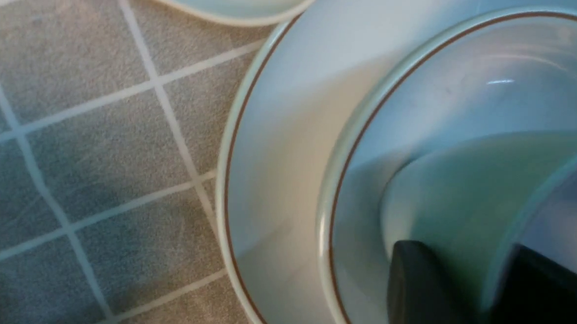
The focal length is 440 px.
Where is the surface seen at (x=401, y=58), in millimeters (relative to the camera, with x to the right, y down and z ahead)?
(38, -35, 148)

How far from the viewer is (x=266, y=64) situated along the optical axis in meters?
0.139

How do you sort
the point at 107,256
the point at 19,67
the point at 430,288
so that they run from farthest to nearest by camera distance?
the point at 107,256
the point at 19,67
the point at 430,288

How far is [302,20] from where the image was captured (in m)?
0.140

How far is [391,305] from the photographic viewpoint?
115mm

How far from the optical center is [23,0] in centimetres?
13.1

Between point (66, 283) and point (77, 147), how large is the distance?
0.160 feet

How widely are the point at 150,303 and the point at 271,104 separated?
0.284 feet

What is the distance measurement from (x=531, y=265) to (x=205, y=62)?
11.0 cm

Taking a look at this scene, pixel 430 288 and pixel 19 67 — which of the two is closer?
pixel 430 288

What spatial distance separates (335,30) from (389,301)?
0.271ft

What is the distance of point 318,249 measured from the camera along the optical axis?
152 millimetres

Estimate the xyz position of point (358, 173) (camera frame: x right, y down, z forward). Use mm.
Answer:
(23, 4, 149)

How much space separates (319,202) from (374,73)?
0.155 ft

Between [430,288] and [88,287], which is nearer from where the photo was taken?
[430,288]

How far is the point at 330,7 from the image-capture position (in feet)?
0.458

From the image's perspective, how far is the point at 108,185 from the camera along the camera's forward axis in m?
0.150

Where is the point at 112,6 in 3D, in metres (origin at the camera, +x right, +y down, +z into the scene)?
(-0.054, -0.048, 0.137)

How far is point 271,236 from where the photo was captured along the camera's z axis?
154mm

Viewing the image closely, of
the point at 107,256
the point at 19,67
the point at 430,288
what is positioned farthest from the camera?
the point at 107,256

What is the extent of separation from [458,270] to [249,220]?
7.0cm

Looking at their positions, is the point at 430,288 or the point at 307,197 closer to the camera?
the point at 430,288

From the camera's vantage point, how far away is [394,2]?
0.145 m
